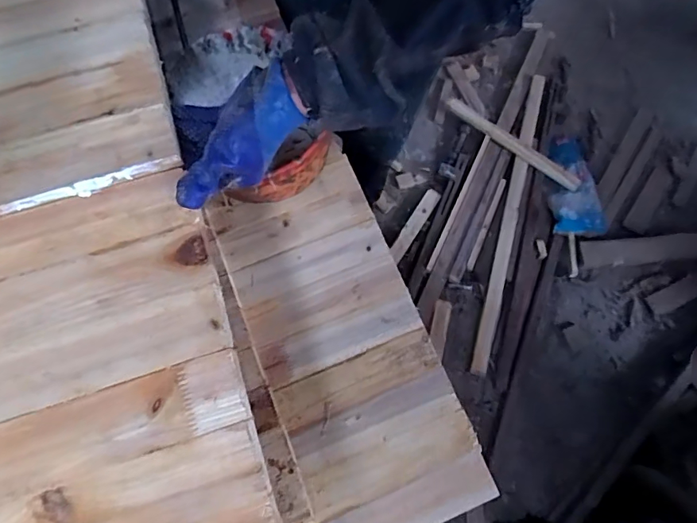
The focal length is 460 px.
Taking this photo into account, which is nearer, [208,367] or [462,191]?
[208,367]

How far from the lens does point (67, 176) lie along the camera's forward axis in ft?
1.35

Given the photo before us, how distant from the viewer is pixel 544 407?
3.856ft

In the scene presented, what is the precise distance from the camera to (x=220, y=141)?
15.83 inches

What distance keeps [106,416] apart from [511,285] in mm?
1059

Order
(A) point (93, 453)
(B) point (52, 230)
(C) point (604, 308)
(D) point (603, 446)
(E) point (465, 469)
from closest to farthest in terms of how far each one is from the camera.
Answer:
(A) point (93, 453) → (B) point (52, 230) → (E) point (465, 469) → (D) point (603, 446) → (C) point (604, 308)

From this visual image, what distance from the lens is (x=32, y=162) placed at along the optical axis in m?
0.41

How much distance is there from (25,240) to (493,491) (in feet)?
1.73

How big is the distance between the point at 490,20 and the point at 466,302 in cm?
90.8

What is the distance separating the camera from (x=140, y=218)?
419mm

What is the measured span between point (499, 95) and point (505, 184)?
1.104 ft

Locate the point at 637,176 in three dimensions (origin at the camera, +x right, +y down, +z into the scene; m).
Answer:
(0.852, -0.249, 1.320)

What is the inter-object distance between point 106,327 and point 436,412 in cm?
36.1

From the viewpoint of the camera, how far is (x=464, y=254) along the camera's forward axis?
1.25 m

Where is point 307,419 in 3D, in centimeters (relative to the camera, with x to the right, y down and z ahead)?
(-4.7, 18.6, 54.1)

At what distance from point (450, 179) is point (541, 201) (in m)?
0.27

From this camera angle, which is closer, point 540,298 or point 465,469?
point 465,469

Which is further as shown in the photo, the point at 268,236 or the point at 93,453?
the point at 268,236

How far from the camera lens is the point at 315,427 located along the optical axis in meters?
0.54

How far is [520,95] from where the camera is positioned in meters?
1.40

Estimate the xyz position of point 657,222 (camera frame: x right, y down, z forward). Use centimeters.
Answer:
(89.5, -11.1, 129.5)

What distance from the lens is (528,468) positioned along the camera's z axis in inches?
44.09

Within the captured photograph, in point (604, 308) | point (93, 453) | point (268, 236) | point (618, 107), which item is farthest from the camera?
point (618, 107)
